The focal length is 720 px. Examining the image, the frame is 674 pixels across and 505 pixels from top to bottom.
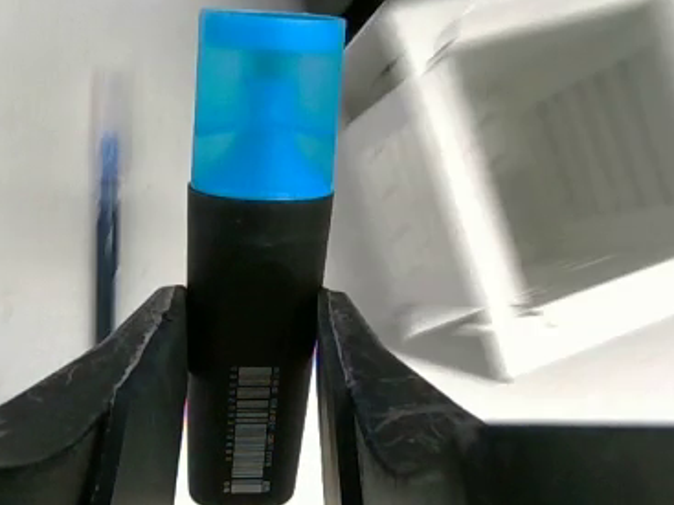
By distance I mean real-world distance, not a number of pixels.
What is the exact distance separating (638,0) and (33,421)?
0.664ft

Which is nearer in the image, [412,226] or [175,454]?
[175,454]

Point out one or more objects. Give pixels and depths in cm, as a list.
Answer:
- white organiser (588, 145): 27.2 cm
- blue-capped highlighter (263, 201): 12.6 cm

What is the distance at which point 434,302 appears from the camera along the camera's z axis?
0.811 ft

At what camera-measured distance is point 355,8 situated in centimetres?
23.6

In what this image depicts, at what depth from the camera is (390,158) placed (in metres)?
0.252

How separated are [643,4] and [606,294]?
8.8 cm

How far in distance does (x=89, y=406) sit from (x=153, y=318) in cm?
3.9

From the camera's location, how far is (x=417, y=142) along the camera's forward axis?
22.1 centimetres

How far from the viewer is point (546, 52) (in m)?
0.241

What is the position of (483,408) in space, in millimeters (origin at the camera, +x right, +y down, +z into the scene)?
(66, 70, 334)

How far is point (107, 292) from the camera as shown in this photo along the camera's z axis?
0.289 m

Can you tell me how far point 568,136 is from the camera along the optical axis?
0.281 metres

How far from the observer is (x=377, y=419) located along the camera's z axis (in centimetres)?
8.2

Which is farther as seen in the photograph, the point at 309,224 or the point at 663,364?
the point at 663,364

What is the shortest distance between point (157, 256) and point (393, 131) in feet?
0.390

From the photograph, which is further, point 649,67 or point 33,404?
point 649,67

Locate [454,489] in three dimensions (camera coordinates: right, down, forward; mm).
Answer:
(6, 12, 38)
